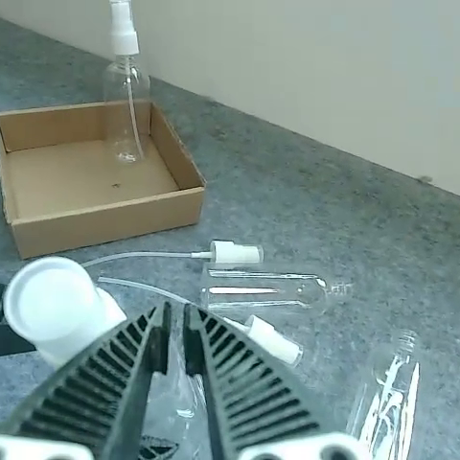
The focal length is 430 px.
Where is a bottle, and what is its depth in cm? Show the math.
Position in the image: (126, 81)
Opposite edges: (103, 82), (149, 80)
Apparent span = √((149 - 103)² + (82 - 80)²) = 46 px
True span ≈ 4.1 cm
Distance from the camera = focal length · true span / apparent span = 430 · 4.1 / 46 = 38.3 cm
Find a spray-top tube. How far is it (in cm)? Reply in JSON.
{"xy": [126, 45], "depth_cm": 35.8}
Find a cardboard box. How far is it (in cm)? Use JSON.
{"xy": [72, 196], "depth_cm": 39.5}
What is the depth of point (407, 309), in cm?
34.9
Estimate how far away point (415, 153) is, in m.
0.461
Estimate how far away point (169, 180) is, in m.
0.425
